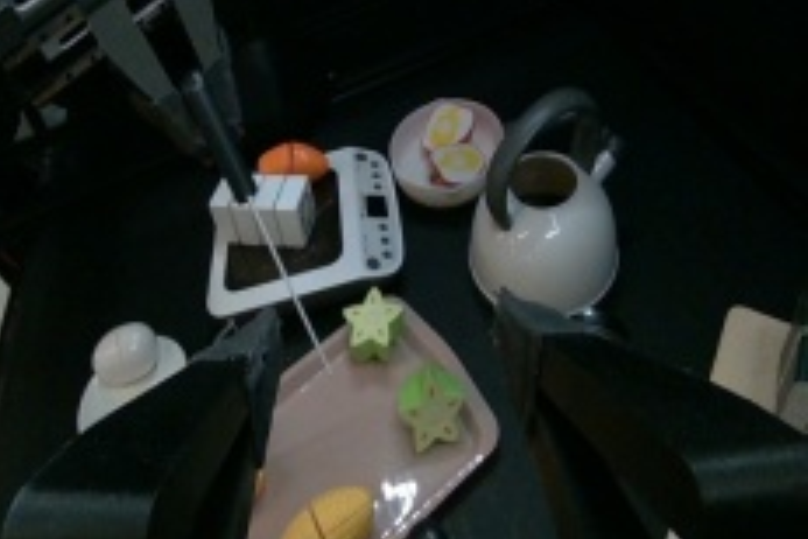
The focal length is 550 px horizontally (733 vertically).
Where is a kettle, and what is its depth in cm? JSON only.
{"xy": [543, 222], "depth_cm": 46.6}
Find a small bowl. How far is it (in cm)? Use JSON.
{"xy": [407, 159], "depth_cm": 64.8}
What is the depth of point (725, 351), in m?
0.426
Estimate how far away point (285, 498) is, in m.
0.431
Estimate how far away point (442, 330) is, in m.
0.501
